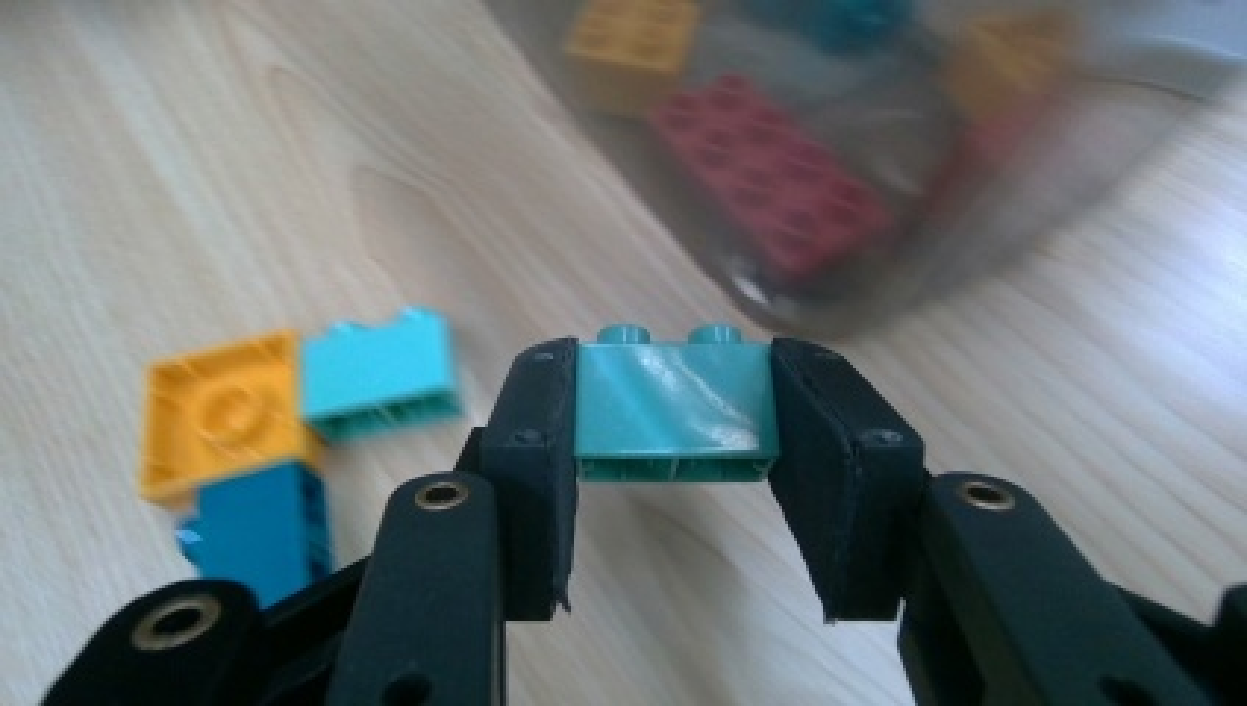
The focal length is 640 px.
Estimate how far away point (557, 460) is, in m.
0.07
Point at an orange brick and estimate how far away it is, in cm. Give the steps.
Position in the image: (630, 36)
Opposite edges: (566, 57), (686, 57)
Span in the image = 686 - 566 = 120 px
Real span ≈ 3.3 cm
Depth = focal length * real span / span in the image = 640 * 3.3 / 120 = 17.6 cm
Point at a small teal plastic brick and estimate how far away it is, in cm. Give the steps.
Position in the image: (377, 369)
Opposite edges: (301, 389), (454, 360)
Span in the image = sqrt((454 - 301)^2 + (389 - 360)^2) = 156 px
Real span ≈ 3.2 cm
Depth = focal length * real span / span in the image = 640 * 3.2 / 156 = 13.1 cm
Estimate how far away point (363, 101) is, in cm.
19.9
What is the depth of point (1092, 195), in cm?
17.8
